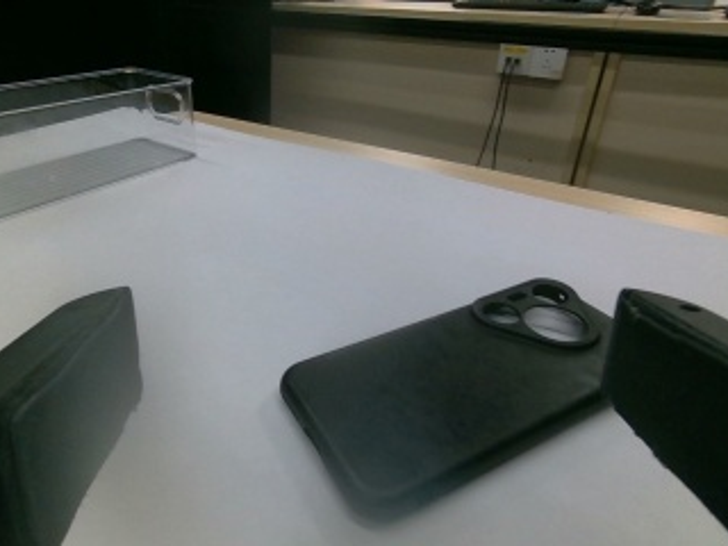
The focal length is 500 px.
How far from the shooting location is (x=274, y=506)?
169mm

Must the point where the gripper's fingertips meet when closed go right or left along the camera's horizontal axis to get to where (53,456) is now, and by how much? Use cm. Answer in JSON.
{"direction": "left", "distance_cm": 4.1}

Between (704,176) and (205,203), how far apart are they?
1441 millimetres

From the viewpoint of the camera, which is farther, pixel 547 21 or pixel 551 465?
pixel 547 21

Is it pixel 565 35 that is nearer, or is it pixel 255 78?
pixel 565 35

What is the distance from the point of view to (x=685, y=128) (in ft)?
4.42

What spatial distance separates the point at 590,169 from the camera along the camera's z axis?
58.54 inches

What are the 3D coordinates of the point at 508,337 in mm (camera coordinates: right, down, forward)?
(68, 31, 241)

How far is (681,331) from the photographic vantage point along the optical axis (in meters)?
0.08

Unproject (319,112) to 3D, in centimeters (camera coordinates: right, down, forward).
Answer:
(-16.0, -57.3, 175.7)

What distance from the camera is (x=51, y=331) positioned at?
71mm

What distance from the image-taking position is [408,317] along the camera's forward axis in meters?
0.27

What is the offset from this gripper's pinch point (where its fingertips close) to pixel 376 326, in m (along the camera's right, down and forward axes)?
(0.006, 0.019, 0.147)

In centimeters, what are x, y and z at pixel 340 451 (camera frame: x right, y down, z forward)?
(-0.9, 6.5, 18.0)

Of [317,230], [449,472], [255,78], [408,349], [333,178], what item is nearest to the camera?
[449,472]

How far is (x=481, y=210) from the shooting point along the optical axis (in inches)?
15.47

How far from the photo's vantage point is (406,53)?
1541mm

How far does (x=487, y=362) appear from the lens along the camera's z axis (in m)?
0.22

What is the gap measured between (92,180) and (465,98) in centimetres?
133.1

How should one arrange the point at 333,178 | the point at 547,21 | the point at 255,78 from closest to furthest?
1. the point at 333,178
2. the point at 547,21
3. the point at 255,78

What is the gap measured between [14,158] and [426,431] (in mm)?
341

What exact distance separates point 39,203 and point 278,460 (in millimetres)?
305

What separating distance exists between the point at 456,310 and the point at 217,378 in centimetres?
12.3

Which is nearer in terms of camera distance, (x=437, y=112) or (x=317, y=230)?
(x=317, y=230)

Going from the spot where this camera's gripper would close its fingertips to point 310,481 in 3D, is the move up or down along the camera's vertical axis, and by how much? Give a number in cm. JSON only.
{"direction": "down", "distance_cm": 6.8}

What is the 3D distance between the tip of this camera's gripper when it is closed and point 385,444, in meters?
0.09

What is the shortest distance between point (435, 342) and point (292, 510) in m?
0.10
